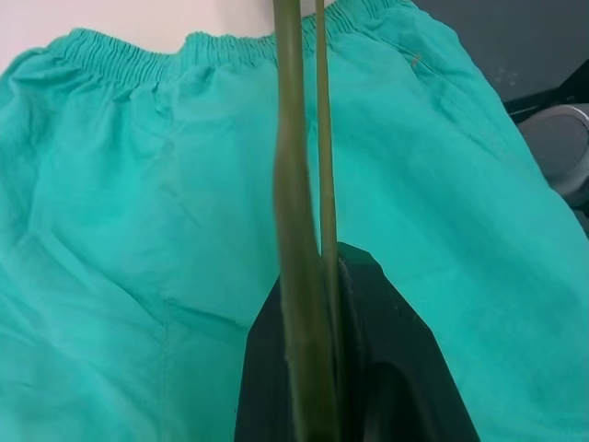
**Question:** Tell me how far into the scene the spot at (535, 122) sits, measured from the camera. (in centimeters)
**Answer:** 36.3 cm, roughly.

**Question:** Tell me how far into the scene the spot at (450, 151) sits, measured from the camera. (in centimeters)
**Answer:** 15.6 cm, roughly.

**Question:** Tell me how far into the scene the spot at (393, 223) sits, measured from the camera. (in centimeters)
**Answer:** 16.0 cm, roughly.

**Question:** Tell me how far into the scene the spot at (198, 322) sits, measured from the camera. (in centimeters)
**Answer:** 14.8 cm, roughly.

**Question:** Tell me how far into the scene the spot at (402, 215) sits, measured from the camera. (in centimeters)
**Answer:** 16.0 cm, roughly.

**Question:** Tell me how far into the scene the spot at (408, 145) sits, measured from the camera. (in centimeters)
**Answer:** 16.2 cm, roughly.

